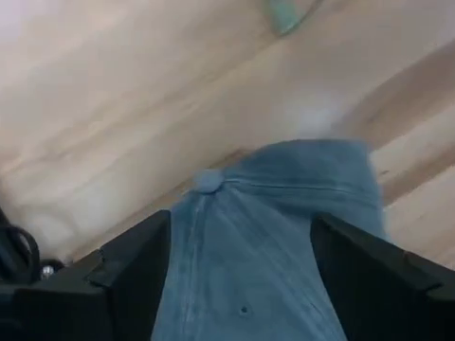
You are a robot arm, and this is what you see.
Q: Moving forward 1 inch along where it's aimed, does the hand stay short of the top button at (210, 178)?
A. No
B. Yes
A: B
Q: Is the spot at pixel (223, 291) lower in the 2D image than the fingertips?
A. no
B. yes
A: B
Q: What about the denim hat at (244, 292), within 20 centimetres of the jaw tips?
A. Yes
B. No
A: A
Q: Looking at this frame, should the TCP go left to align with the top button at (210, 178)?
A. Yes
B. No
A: A
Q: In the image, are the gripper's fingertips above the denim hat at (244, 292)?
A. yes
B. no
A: A
